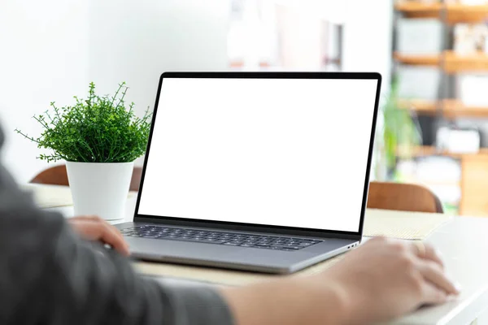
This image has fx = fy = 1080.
The laptop lies at roughly 5.7 ft from the camera.
The z-distance from the camera to the potted plant seen at (95, 149) is 6.0 ft.
The laptop keyboard lies at roughly 5.3 ft from the camera.
The white ceramic pot sits 5.9 ft from the camera.
